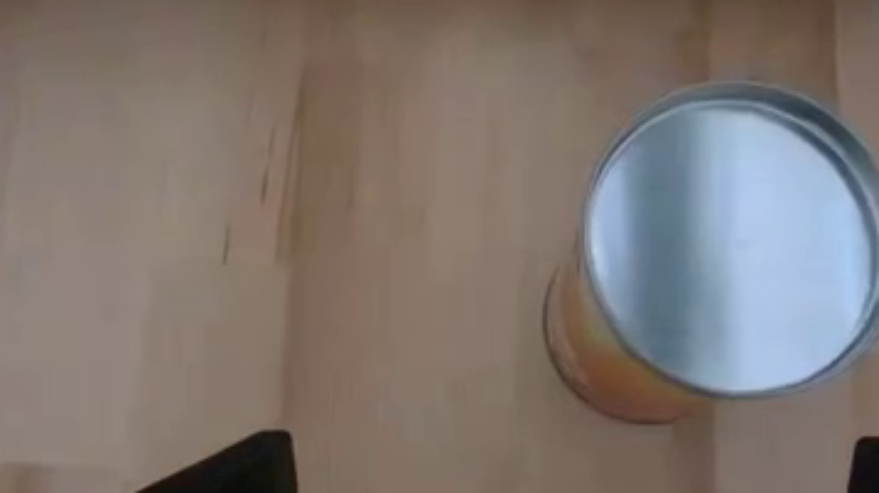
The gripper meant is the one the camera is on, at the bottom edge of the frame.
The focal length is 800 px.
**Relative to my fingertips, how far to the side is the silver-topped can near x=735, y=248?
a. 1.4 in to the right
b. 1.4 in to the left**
a

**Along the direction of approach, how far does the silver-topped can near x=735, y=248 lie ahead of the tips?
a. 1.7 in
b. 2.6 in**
b

